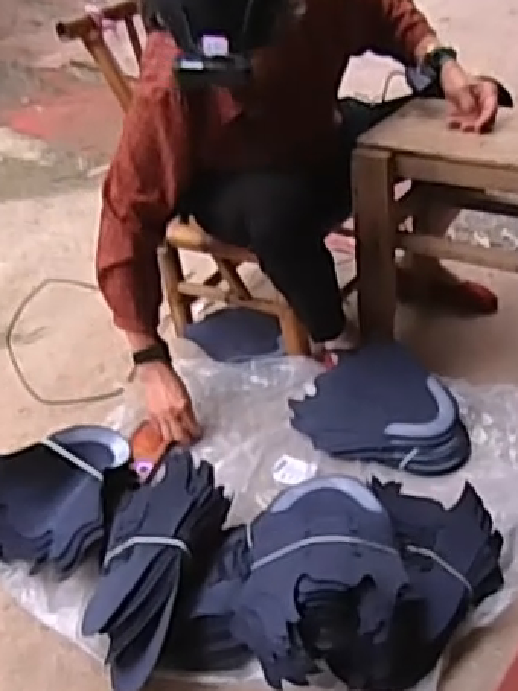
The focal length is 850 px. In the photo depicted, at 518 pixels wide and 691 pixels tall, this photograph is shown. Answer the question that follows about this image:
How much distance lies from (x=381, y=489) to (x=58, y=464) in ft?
1.662

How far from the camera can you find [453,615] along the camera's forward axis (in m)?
1.048

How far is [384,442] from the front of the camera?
1379mm

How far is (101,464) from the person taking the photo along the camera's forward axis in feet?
4.346

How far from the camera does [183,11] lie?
1.148m

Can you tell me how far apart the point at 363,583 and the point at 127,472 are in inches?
20.87

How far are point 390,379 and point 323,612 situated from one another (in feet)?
1.831

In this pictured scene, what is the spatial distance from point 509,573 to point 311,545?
320 mm

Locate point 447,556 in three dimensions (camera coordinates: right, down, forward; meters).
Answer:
(0.252, 0.282, 1.102)

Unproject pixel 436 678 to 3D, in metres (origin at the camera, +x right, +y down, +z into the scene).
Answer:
(0.222, 0.417, 1.022)

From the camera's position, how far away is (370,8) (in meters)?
1.476

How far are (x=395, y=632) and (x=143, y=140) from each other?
822mm

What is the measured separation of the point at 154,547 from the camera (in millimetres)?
1119

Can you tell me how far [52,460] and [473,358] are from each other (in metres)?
0.868

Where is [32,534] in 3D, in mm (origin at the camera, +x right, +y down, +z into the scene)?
(-318, 275, 1264)

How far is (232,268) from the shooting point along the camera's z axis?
164.0 cm

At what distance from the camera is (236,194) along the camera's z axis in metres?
1.311

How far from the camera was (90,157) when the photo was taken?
2418 mm
